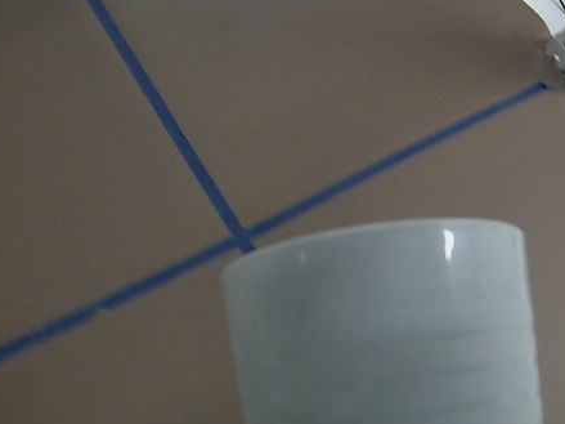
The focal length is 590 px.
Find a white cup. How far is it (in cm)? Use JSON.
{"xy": [385, 342], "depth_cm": 13.2}
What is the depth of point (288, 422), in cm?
13.9
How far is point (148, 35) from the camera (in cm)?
47.4
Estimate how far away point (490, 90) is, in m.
0.565
